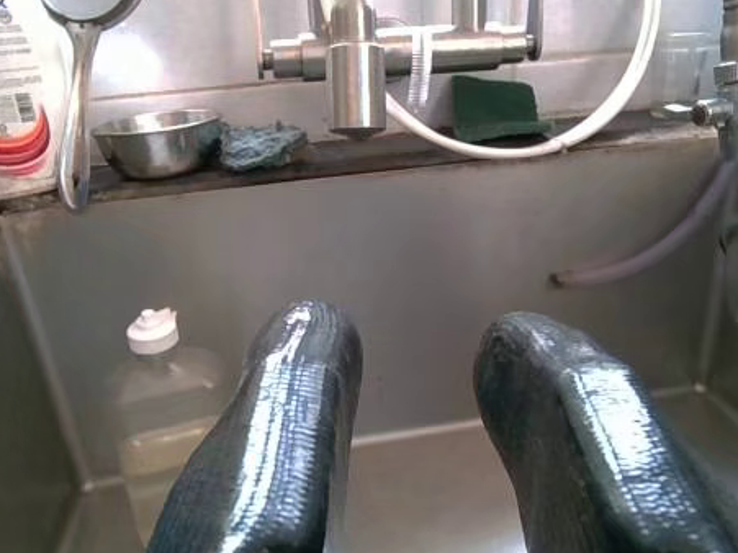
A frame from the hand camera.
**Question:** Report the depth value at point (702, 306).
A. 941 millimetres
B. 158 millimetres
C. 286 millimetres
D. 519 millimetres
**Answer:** D

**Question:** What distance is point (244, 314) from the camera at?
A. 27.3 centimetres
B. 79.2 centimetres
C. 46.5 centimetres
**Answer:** C

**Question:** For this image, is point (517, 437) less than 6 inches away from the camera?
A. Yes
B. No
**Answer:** A

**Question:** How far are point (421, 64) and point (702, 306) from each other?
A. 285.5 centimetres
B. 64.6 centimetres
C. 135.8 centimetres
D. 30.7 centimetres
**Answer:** D

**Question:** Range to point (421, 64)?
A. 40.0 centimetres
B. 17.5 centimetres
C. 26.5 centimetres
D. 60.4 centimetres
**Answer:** A

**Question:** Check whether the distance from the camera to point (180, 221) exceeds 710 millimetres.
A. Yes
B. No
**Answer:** B

